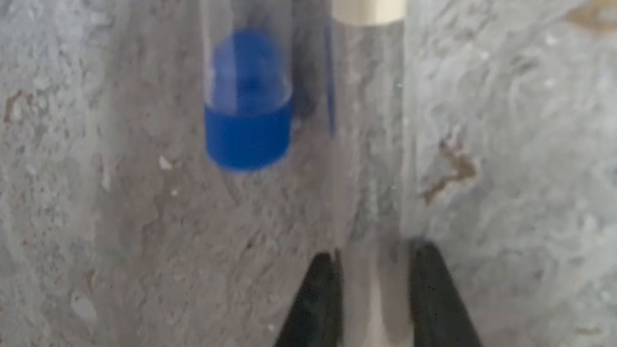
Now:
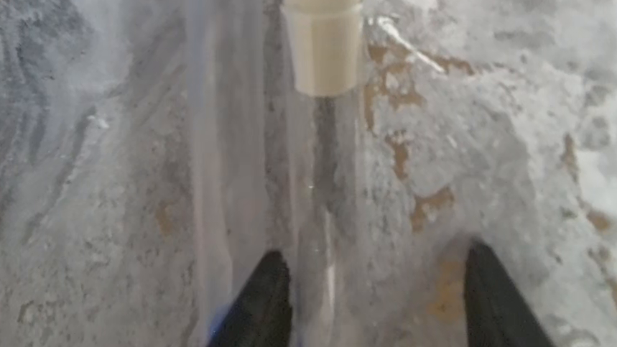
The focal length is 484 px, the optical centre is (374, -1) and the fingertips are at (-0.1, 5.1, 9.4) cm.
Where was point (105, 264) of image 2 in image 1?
[109, 26]
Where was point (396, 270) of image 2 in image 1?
out of view
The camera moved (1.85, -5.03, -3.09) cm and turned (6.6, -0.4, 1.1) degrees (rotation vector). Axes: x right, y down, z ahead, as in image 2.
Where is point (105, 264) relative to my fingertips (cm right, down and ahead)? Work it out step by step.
Match in image 1: (109, 26)
Lens distortion: small, but non-square pixels can throw off triangulation
Depth ~ 13.4 cm
Right of the camera ~ -7.4 cm
Down from the camera ~ 6.9 cm
From the fingertips = (right, down, depth) - fingertips = (-7.4, 6.9, 13.4) - (-0.1, 5.1, 9.4) = (-7.3, 1.8, 4.0) cm
Would the fingertips close on that exact spot? no
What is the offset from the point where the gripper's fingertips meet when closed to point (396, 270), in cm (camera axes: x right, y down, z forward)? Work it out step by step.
Match in image 1: out of view, so can't triangulate
Depth ~ 10.2 cm
Right of the camera ~ 0.5 cm
Down from the camera ~ 5.3 cm
From the fingertips = (right, down, depth) - fingertips = (0.5, 5.3, 10.2) - (-0.1, 5.1, 9.4) = (0.6, 0.2, 0.8) cm
Would the fingertips close on that exact spot? maybe
